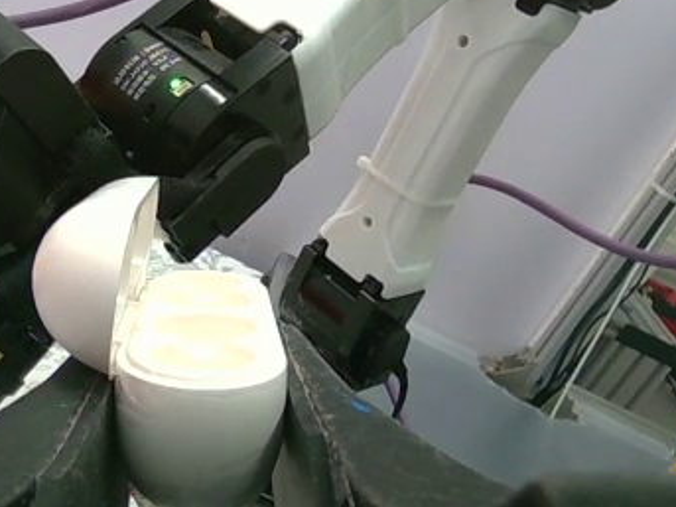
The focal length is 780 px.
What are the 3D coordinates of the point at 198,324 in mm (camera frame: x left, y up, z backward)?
(20, -10, -112)

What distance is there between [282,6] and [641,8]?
21.74 inches

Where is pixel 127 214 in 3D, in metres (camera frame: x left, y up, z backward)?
(0.030, 0.006, -0.108)

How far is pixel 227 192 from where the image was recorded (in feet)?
0.90

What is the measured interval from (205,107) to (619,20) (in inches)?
23.29

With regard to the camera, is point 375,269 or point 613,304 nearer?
point 375,269

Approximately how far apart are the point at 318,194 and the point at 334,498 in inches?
29.21

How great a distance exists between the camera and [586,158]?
31.42 inches

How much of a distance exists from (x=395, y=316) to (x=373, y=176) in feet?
0.30

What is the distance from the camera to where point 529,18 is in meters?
0.42

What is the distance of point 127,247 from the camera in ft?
0.34

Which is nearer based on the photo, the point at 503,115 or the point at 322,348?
the point at 503,115

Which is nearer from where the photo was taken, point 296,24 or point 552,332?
point 296,24

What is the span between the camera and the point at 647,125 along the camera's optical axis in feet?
2.57

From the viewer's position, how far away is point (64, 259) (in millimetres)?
101

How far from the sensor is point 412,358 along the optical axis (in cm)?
80.0

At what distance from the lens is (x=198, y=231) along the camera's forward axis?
0.911 feet

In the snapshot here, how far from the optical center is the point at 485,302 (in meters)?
0.86

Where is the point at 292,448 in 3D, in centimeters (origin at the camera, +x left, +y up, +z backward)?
(0.7, -2.8, -11.1)

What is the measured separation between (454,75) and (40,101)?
0.28m

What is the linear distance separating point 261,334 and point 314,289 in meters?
0.40

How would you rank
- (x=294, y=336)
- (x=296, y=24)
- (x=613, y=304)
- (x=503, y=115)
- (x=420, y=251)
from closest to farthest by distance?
(x=294, y=336), (x=296, y=24), (x=503, y=115), (x=420, y=251), (x=613, y=304)

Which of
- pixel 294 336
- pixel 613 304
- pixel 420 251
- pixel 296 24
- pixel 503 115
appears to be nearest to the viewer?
pixel 294 336
